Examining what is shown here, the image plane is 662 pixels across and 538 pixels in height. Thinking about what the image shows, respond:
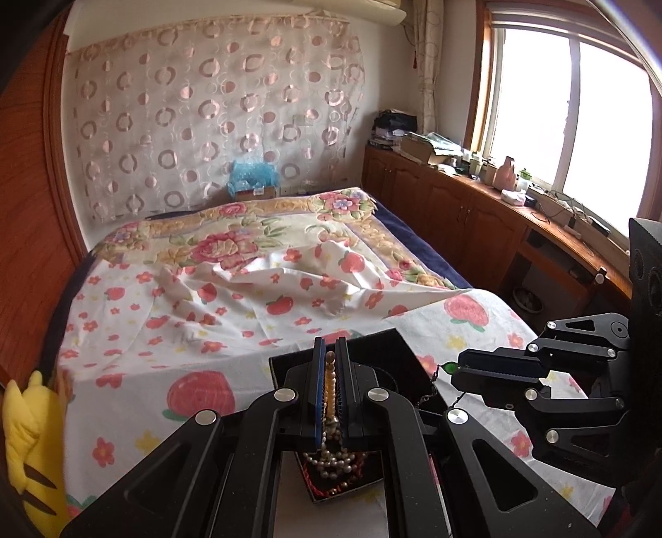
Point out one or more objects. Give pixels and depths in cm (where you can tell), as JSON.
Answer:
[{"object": "yellow plush toy", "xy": [29, 435]}, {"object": "pearl necklace", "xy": [331, 389]}, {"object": "box", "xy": [396, 351], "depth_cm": 23.8}, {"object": "green stone", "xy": [451, 367], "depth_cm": 13.6}, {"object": "flowered blanket", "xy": [231, 240], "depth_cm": 96.8}]

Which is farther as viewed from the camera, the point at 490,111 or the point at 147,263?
the point at 490,111

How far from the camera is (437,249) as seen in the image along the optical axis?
155.3 centimetres

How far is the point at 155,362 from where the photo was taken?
1.293 feet

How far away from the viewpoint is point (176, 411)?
0.197m

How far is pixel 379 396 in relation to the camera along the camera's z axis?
0.075 metres

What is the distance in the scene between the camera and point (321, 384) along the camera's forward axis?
3.41 inches

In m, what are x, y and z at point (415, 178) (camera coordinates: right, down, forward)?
(0.586, -0.713, 1.585)

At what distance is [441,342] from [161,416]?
338 millimetres

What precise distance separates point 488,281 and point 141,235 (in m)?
1.788

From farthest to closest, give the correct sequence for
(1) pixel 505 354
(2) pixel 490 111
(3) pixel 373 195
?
(3) pixel 373 195 → (2) pixel 490 111 → (1) pixel 505 354

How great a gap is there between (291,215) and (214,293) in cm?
58.7

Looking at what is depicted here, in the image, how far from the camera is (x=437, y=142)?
139.3 centimetres

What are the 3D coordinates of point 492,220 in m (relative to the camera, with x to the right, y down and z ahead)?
(0.868, -0.327, 1.133)

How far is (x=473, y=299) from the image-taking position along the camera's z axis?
0.374 meters

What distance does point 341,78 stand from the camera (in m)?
1.485

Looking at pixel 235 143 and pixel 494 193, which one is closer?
pixel 494 193

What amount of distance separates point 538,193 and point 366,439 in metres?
1.705
